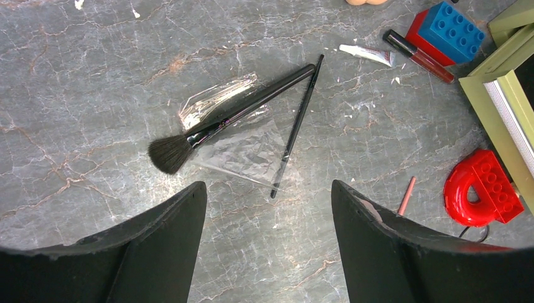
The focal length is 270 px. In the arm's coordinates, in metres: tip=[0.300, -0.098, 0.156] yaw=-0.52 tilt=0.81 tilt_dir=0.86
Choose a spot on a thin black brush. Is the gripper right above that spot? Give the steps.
Thin black brush: at (306, 99)
Spot straight below the gripper: (242, 158)
Gap right in the image ≈ 0.070 m
Gap up in the image ≈ 0.062 m
Image right, in the arm's axes = (cos(yaw), sin(yaw)) = (cos(-0.52), sin(-0.52)) = (0.868, -0.497)
Image up, in the arm's axes = (-sin(yaw), cos(yaw)) = (0.497, 0.868)
Move = gap right × image right + gap up × image up = 0.070 × (0.868, -0.497) + 0.062 × (0.497, 0.868) = (0.092, 0.019) m
New position = tip + move = (0.300, -0.098) + (0.092, 0.019) = (0.392, -0.079) m
Distance to move = √(0.092² + 0.019²) = 0.094 m
Lined up (within 0.02 m)? 0.094 ≥ 0.02, so no
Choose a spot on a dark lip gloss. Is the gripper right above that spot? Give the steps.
Dark lip gloss: at (423, 60)
Spot straight below the gripper: (242, 158)
Gap right in the image ≈ 0.208 m
Gap up in the image ≈ 0.108 m
Image right, in the arm's axes = (cos(yaw), sin(yaw)) = (cos(-0.52), sin(-0.52)) = (0.868, -0.497)
Image up, in the arm's axes = (-sin(yaw), cos(yaw)) = (0.497, 0.868)
Move = gap right × image right + gap up × image up = 0.208 × (0.868, -0.497) + 0.108 × (0.497, 0.868) = (0.234, -0.010) m
New position = tip + move = (0.300, -0.098) + (0.234, -0.010) = (0.534, -0.108) m
Distance to move = √(0.234² + (-0.010)²) = 0.234 m
Lined up (within 0.02 m)? 0.234 ≥ 0.02, so no
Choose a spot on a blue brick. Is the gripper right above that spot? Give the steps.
Blue brick: at (448, 29)
Spot straight below the gripper: (242, 158)
Gap right in the image ≈ 0.212 m
Gap up in the image ≈ 0.132 m
Image right, in the arm's axes = (cos(yaw), sin(yaw)) = (cos(-0.52), sin(-0.52)) = (0.868, -0.497)
Image up, in the arm's axes = (-sin(yaw), cos(yaw)) = (0.497, 0.868)
Move = gap right × image right + gap up × image up = 0.212 × (0.868, -0.497) + 0.132 × (0.497, 0.868) = (0.250, 0.009) m
New position = tip + move = (0.300, -0.098) + (0.250, 0.009) = (0.550, -0.089) m
Distance to move = √(0.250² + 0.009²) = 0.250 m
Lined up (within 0.02 m)? 0.250 ≥ 0.02, so no
